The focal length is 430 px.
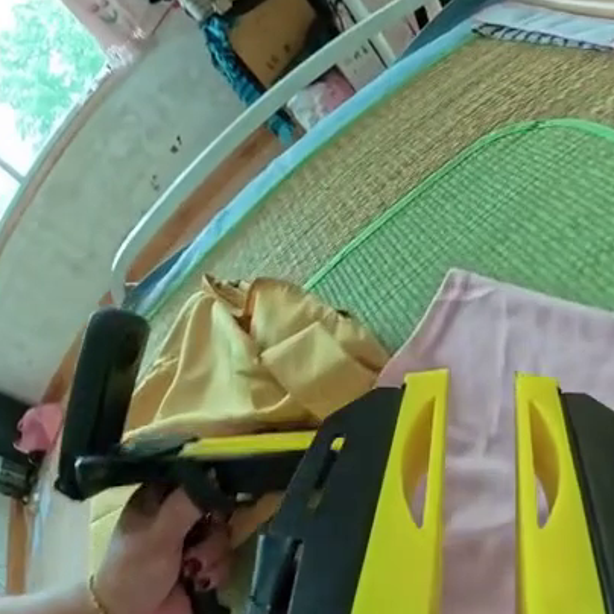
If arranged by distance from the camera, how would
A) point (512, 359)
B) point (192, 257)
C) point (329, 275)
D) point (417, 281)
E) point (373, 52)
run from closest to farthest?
point (512, 359) → point (417, 281) → point (329, 275) → point (192, 257) → point (373, 52)

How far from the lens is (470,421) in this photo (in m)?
0.300

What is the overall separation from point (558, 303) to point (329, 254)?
0.326 metres

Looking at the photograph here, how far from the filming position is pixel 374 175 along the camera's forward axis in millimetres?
615

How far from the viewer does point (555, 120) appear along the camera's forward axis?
1.396 feet

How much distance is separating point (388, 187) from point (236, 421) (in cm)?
35.6

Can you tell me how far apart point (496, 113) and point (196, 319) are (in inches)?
19.21

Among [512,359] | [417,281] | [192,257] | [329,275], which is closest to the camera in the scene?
[512,359]

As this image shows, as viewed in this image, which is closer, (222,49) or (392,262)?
(392,262)

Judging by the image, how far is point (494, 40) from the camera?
0.646 metres

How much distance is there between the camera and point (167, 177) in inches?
136.25

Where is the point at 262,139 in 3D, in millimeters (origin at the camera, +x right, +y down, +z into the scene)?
(-400, -1257, 3271)

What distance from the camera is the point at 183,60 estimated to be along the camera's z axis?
2.923 metres

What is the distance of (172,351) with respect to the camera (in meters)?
0.648

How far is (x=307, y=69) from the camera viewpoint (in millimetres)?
829

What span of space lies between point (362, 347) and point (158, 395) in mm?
366

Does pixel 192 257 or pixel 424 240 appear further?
pixel 192 257

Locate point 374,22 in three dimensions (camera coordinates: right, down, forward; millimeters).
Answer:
(84, -579, 788)

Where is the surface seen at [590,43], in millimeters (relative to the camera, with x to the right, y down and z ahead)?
(338, -388, 448)

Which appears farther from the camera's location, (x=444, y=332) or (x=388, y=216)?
(x=388, y=216)

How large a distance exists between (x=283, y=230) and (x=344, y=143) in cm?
19.4

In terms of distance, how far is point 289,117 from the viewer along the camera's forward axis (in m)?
2.564

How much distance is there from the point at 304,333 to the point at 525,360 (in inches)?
7.73
